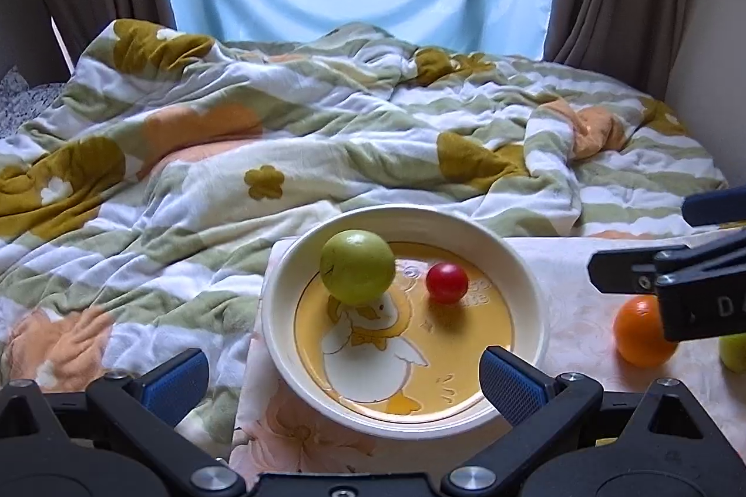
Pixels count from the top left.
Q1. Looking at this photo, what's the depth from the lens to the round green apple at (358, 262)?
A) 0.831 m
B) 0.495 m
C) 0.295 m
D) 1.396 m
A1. C

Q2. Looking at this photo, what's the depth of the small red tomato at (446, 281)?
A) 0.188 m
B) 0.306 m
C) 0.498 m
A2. B

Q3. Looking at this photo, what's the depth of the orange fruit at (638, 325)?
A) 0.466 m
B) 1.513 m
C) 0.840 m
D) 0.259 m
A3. D

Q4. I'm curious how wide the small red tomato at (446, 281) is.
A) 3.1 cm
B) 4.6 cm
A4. A

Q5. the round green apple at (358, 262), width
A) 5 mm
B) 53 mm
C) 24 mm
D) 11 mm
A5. B

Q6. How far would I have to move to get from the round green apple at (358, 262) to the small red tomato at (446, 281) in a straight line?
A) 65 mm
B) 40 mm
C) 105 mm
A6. A

